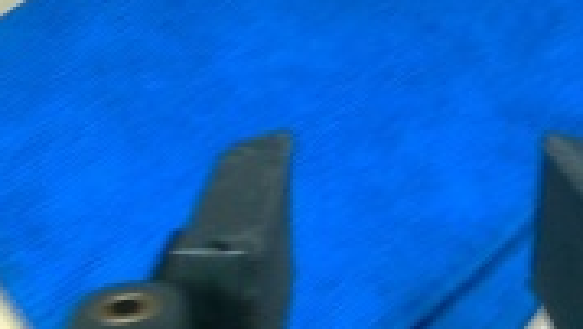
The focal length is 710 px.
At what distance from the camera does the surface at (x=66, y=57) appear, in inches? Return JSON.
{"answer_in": 7.9}
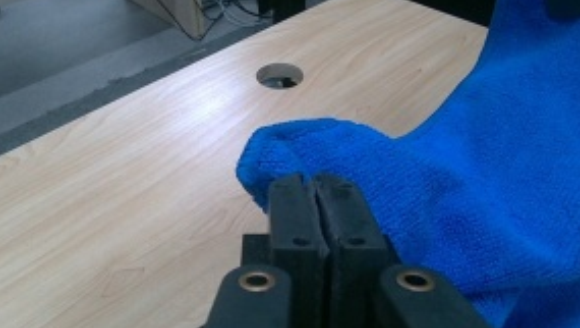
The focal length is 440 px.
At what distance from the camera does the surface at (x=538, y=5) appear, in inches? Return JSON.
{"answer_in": 9.3}
